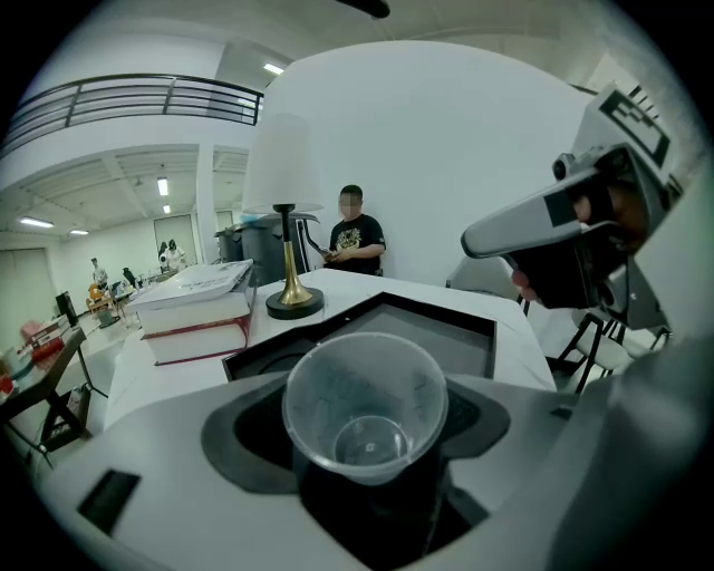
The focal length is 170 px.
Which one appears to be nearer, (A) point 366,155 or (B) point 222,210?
(A) point 366,155

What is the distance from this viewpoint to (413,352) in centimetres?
8.5

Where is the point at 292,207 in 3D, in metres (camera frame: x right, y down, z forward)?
(-0.118, -0.144, 0.281)

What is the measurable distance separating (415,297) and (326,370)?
0.368 m

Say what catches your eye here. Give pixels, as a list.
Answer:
- empty cup [365, 403]

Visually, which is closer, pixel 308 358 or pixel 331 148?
pixel 308 358

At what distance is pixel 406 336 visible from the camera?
24.9 centimetres

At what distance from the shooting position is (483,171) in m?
0.837

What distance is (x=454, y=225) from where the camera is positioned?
41.81 inches

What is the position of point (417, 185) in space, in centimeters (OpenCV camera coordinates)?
(45.4, -75.9, 111.5)

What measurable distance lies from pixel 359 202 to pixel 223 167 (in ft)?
10.952

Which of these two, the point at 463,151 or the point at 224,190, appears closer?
the point at 463,151

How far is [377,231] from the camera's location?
4.190ft

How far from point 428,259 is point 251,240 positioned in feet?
4.581

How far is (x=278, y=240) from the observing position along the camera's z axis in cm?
118.3

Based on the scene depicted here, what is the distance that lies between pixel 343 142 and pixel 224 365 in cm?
187.9

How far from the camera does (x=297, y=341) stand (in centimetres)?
20.8

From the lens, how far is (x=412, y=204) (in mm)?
1182
